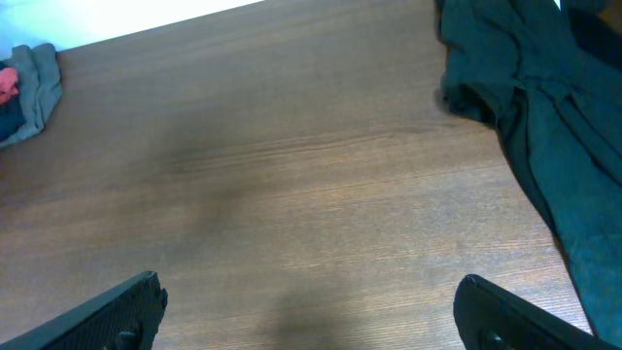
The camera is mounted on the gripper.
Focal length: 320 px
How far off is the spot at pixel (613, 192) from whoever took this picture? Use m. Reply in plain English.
It's about 0.387 m away.
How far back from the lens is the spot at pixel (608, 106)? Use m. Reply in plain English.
It's roughly 0.428 m from the lens.
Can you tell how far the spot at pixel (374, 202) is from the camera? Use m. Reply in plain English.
Maybe 0.448 m.
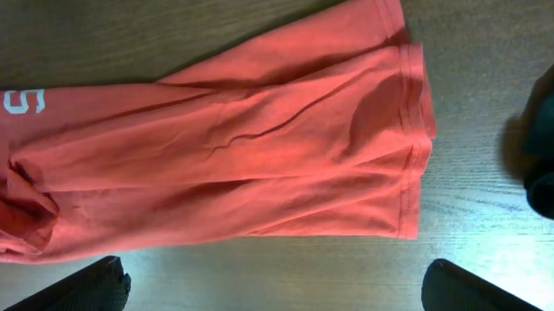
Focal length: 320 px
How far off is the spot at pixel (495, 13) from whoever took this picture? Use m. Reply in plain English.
It's about 0.220 m away.
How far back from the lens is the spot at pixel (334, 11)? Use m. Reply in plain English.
It's roughly 0.233 m from the lens.
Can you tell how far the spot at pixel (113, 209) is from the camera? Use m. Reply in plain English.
Maybe 0.344 m.
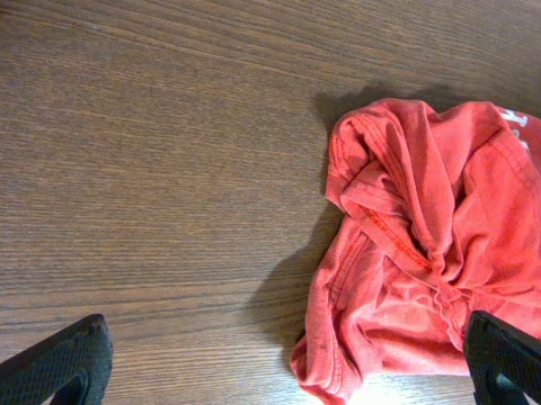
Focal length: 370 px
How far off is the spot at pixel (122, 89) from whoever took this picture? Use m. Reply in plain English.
It's about 0.210 m away.
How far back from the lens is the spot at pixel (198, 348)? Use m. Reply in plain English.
It's roughly 0.224 m from the lens.
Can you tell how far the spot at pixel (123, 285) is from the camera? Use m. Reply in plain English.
Maybe 0.211 m.
